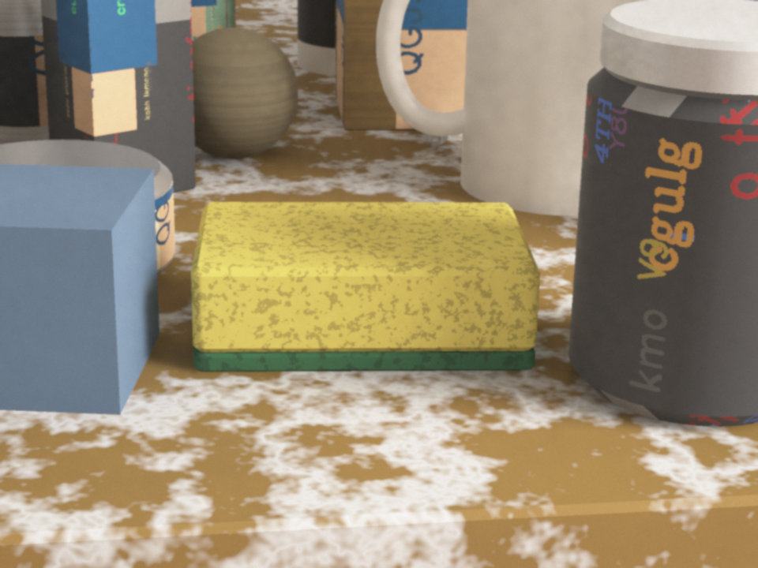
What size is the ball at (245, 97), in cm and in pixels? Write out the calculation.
Real size ~ 5.4 cm
Edge pixels: (244, 29), (247, 156)
Size in the image = sqrt((247 - 244)**2 + (156 - 29)**2) = 127 px
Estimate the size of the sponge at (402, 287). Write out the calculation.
Real size ~ 10.1 cm
Edge pixels: (192, 287), (538, 287)
Size in the image = 538 - 192 = 346 px
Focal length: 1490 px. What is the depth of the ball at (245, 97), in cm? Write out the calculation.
Depth = focal length * real size / size in the image = 1490 * 5.4 / 127 = 63.4 cm
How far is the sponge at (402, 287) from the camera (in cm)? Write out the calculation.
Depth = focal length * real size / size in the image = 1490 * 10.1 / 346 = 43.5 cm
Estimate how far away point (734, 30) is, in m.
0.39
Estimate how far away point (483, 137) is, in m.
0.59
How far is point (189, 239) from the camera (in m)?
0.55
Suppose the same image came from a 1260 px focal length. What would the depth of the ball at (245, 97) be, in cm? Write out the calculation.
Depth = focal length * real size / size in the image = 1260 * 5.4 / 127 = 53.6 cm
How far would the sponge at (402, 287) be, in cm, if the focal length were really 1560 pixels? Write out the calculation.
Depth = focal length * real size / size in the image = 1560 * 10.1 / 346 = 45.5 cm
